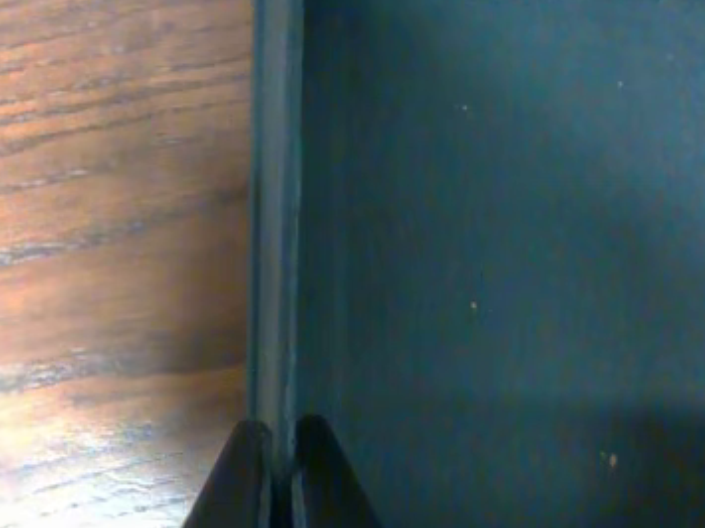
Prompt: From the camera, how far is the spot at pixel 610,149?
Response: 173 millimetres.

Prompt: is the spot at pixel 362,276 behind the spot at pixel 284,487 depth-wise
Response: Yes.

Prompt: I'd like the distance from the camera to the spot at pixel 102,304.
Response: 150 millimetres.

Prompt: Estimate depth: the spot at pixel 352,52.
Response: 166 millimetres.

